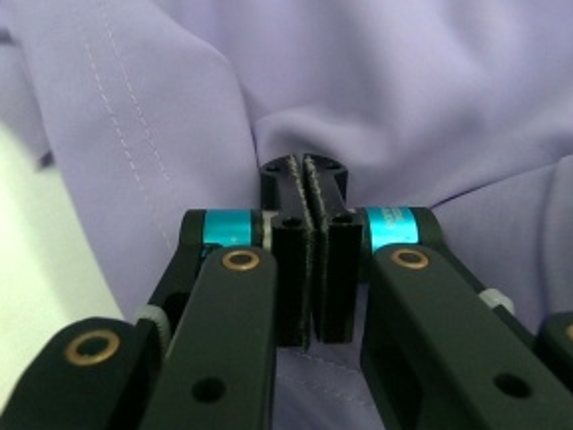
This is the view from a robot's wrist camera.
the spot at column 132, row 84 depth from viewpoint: 4.8 inches
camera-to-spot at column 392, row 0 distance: 5.7 inches
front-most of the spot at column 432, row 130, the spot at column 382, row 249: the spot at column 382, row 249
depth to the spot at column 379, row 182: 5.3 inches
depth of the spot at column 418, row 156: 5.2 inches
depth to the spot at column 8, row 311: 4.9 inches
